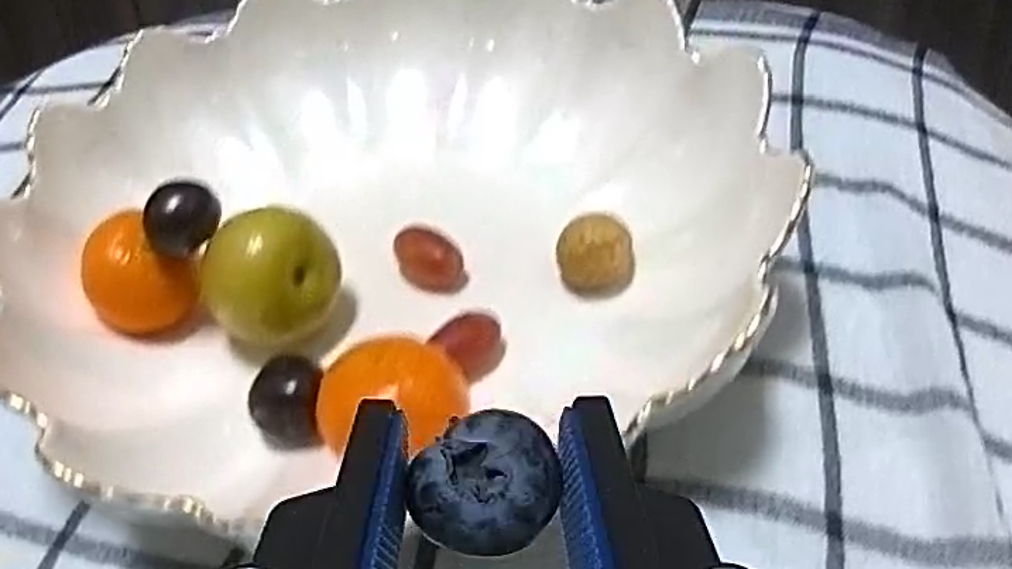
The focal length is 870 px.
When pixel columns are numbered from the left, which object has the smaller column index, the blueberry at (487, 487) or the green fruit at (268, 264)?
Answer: the green fruit
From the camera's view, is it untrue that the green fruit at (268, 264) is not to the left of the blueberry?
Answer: yes
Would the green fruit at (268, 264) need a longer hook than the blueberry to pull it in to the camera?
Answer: yes
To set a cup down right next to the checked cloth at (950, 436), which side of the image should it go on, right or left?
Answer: right
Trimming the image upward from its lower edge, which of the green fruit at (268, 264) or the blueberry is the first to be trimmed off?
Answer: the blueberry
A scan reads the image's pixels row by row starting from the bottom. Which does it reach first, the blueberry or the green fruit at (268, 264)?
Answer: the blueberry
